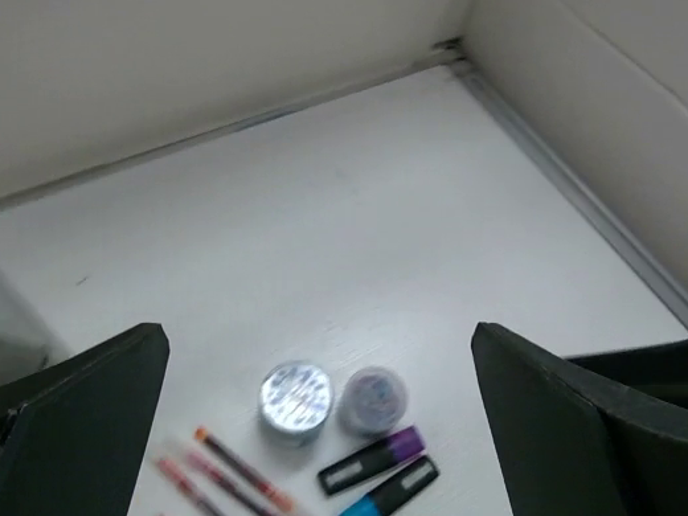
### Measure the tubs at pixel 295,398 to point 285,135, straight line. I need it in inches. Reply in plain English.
The distance from the tubs at pixel 295,398 to point 285,135 is 15.0 inches.

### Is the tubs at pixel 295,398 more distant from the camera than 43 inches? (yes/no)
no

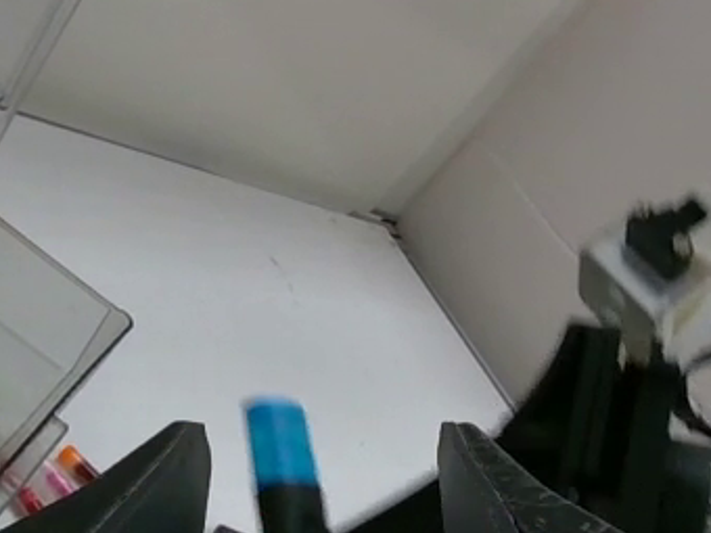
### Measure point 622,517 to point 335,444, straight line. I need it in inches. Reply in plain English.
The distance from point 622,517 to point 335,444 is 16.4 inches.

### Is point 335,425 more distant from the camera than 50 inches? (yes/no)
no

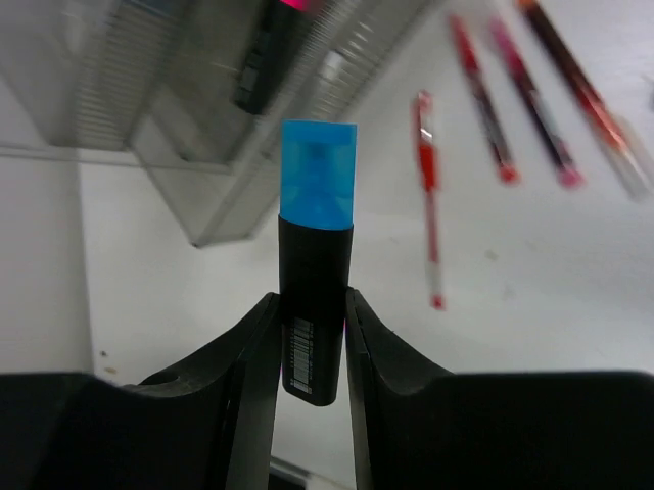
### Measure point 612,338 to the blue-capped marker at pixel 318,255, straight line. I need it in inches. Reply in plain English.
The distance from point 612,338 to the blue-capped marker at pixel 318,255 is 8.0 inches.

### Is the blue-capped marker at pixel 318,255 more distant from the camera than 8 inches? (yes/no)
no

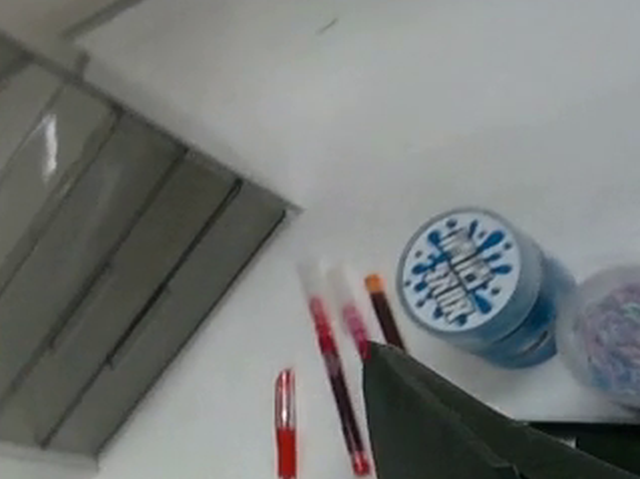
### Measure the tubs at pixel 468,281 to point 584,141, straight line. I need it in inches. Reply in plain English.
The distance from the tubs at pixel 468,281 to point 584,141 is 4.9 inches.

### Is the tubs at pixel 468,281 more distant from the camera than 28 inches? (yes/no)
no

